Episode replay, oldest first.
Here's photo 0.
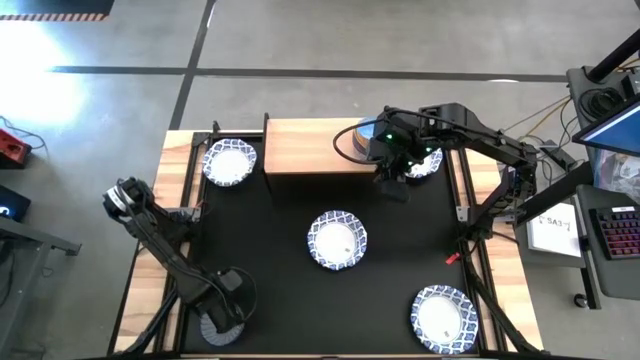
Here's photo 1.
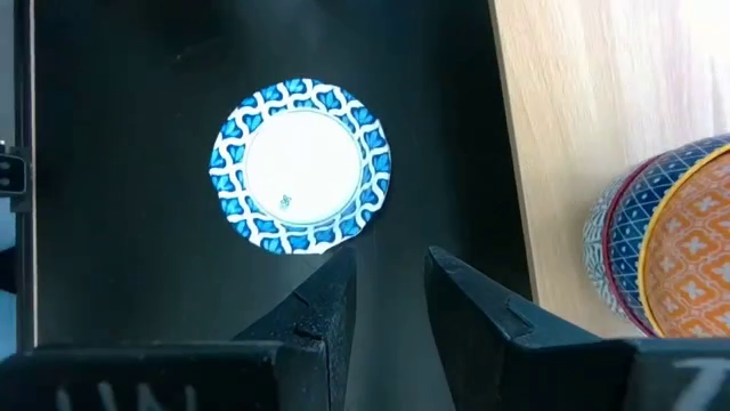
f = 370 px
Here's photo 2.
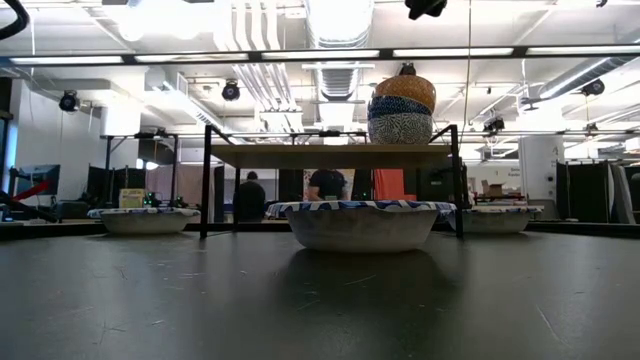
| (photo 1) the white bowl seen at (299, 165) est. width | 182 mm |
